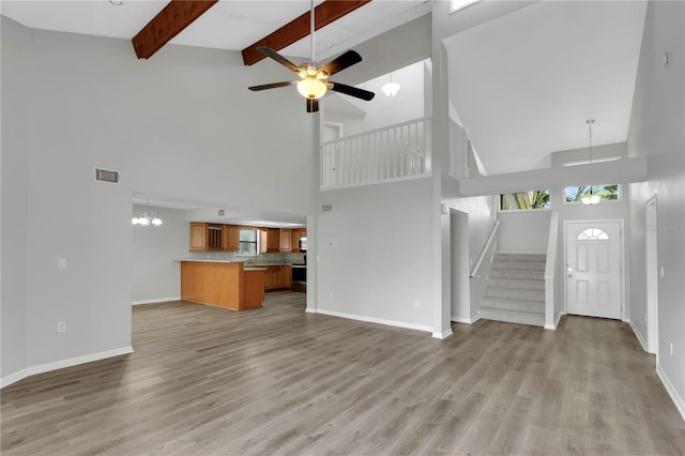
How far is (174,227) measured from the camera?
8742 mm

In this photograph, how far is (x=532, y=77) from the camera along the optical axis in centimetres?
519

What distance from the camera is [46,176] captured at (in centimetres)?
366

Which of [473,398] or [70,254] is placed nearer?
[473,398]

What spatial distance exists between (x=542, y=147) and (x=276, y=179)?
18.3ft

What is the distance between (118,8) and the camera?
3580 millimetres

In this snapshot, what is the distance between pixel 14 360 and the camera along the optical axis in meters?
3.41

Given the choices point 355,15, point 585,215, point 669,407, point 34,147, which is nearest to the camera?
point 669,407

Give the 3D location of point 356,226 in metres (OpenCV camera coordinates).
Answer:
(0.28, -0.03, 6.33)

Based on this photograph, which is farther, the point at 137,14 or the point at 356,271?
the point at 356,271

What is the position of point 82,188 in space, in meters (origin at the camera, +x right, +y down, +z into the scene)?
(-3.07, -0.46, 3.91)

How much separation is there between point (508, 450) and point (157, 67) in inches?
224

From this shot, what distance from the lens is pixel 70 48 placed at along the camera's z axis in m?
3.82

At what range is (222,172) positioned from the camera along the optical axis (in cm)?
527

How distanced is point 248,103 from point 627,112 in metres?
6.43

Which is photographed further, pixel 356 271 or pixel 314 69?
pixel 356 271

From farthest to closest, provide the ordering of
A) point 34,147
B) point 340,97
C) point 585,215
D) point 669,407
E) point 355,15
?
point 340,97
point 585,215
point 355,15
point 34,147
point 669,407

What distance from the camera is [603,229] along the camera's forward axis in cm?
661

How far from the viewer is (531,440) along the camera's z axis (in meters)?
2.38

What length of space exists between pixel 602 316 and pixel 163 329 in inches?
320

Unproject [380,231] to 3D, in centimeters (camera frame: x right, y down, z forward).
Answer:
(69, 7, 600)

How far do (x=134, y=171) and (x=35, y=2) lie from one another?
184cm

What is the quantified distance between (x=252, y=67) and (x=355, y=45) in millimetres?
2231
